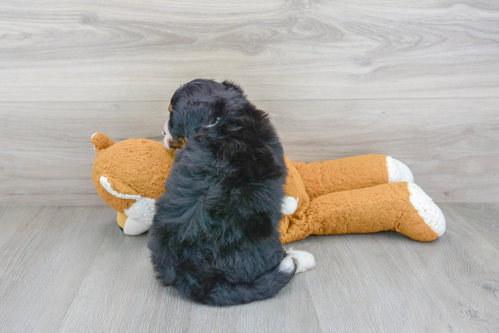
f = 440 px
Q: Could you tell me the width of the black fluffy puppy? Write numbers in words.
A: One hundred fifty-eight millimetres
Q: Can you tell me which is farther away, the stuffed animal toy at x=305, y=191 or the black fluffy puppy?
A: The stuffed animal toy
Q: how far is it the black fluffy puppy at x=223, y=201 to the stuffed animal toy at x=305, y=191
Write numbers in words.
A: Two hundred forty millimetres
